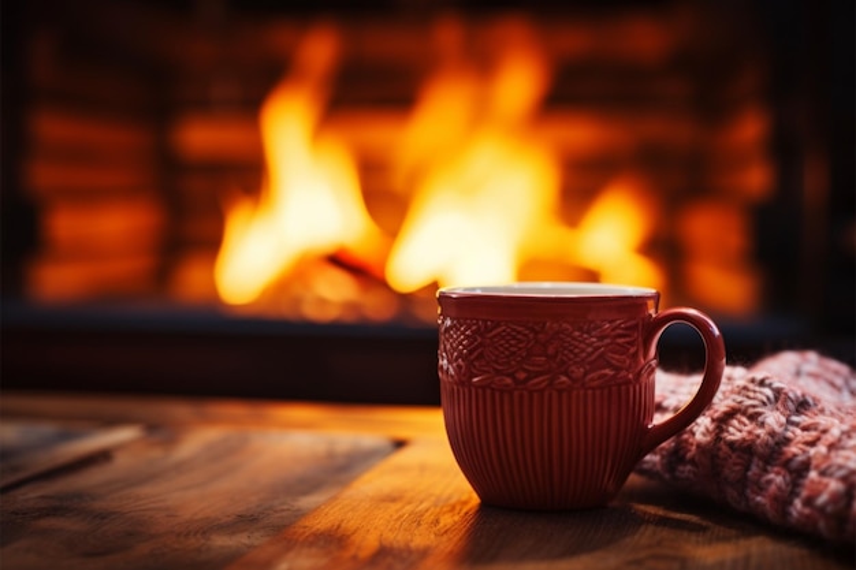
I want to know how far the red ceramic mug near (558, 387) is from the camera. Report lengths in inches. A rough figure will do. The camera sees the red ceramic mug near (558, 387) at a depth of 28 inches.
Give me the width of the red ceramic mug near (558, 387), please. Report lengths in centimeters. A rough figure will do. A gripper closing on the red ceramic mug near (558, 387) needs an opening of about 12 centimeters.
